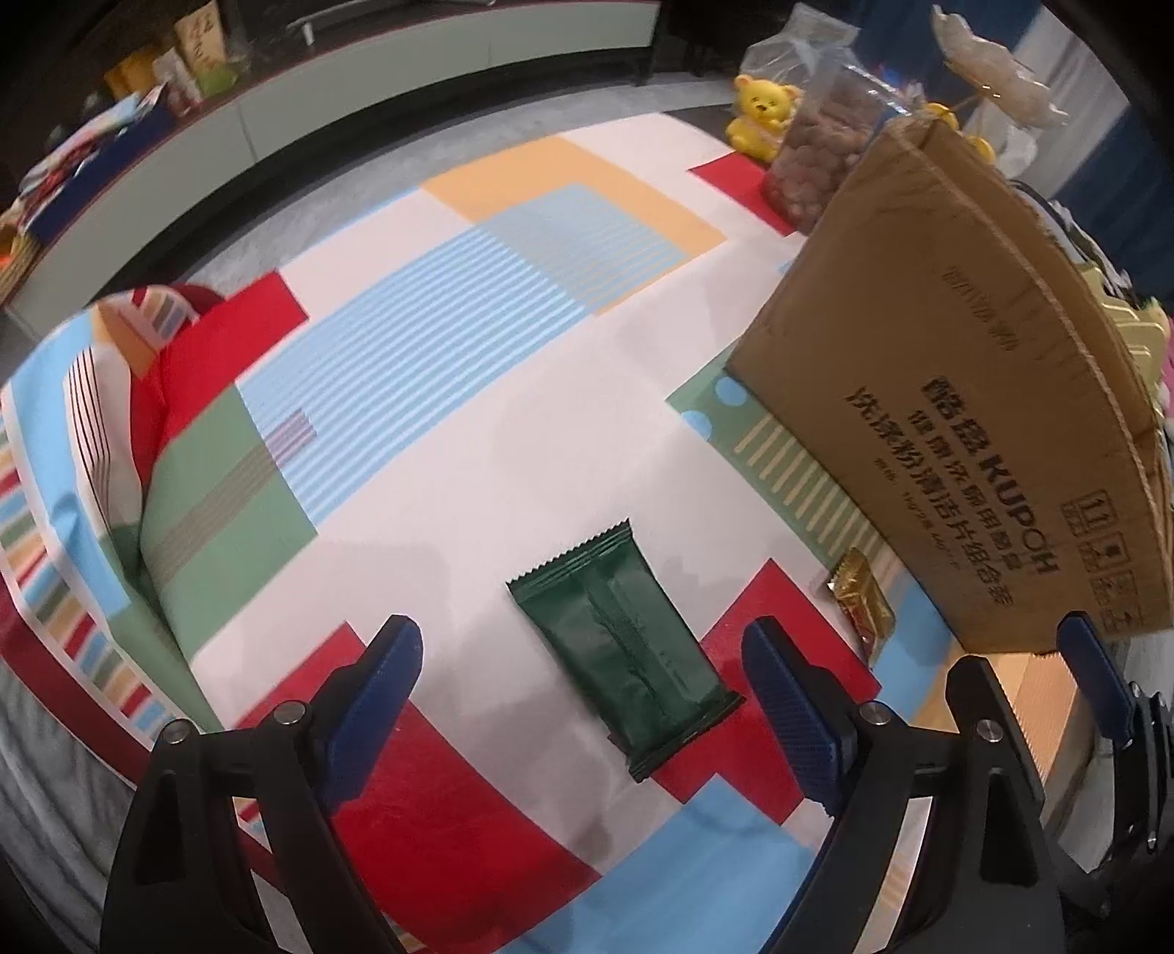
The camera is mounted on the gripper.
Is the dark green snack packet's width bigger than 90 mm? Reply YES or NO.
NO
camera to the open cardboard box distance pls
That's 122 mm.
Tell me the distance between the camera and the dark green snack packet.
Around 165 mm.
How far off is the small gold-wrapped snack from whoever took this picture?
About 175 mm from the camera.
The small gold-wrapped snack located at x=863, y=606 is how far from the open cardboard box located at x=954, y=412?
Around 98 mm.
